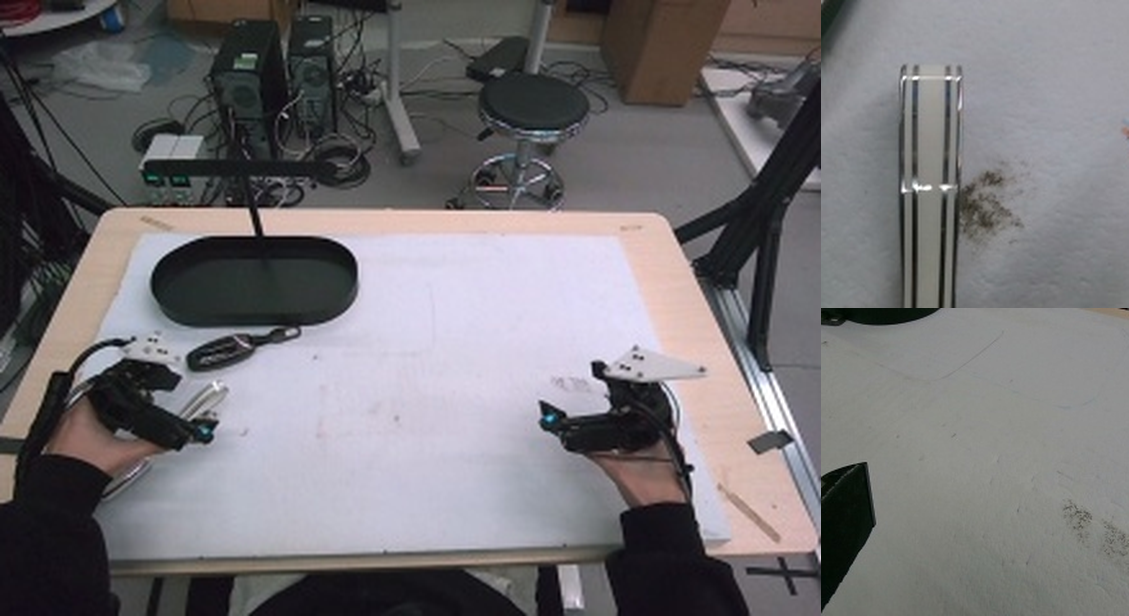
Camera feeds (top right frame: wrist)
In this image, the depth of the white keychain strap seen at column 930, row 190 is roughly 11.3 centimeters.
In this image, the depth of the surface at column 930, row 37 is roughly 14.3 centimeters.
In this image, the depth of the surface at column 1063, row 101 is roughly 14.1 centimeters.
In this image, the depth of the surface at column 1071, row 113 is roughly 14.0 centimeters.
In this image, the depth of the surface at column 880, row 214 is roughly 12.3 centimeters.
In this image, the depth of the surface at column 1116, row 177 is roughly 13.5 centimeters.
